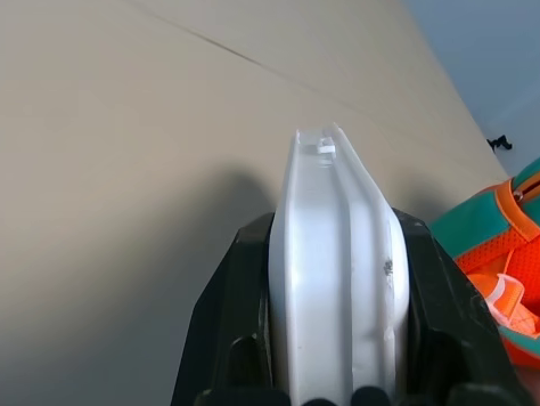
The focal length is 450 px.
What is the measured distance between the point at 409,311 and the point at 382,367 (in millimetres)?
12

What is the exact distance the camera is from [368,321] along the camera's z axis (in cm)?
8.2

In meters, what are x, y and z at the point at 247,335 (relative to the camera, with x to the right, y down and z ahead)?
(-0.004, 0.023, 0.078)

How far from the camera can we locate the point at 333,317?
83 millimetres

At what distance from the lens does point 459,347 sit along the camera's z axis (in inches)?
2.81

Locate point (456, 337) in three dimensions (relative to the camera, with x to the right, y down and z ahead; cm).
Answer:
(3.1, 2.3, 7.3)

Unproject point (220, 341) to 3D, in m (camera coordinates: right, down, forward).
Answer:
(-0.008, 0.024, 0.078)

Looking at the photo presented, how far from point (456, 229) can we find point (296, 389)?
0.997 ft

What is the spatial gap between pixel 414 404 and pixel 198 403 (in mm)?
31

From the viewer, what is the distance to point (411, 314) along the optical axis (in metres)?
0.08

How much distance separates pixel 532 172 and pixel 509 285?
0.09 m

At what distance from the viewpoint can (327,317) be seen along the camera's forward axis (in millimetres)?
83

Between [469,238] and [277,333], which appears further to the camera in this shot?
[469,238]

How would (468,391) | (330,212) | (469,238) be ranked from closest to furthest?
(468,391) → (330,212) → (469,238)

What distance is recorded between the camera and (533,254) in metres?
0.31

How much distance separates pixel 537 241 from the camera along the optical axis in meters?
0.31

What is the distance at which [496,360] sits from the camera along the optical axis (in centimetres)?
6.7

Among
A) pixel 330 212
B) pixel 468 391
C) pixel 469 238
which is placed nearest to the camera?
pixel 468 391

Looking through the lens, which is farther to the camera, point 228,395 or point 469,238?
point 469,238

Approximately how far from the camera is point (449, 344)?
0.242 ft

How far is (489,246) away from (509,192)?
46 millimetres
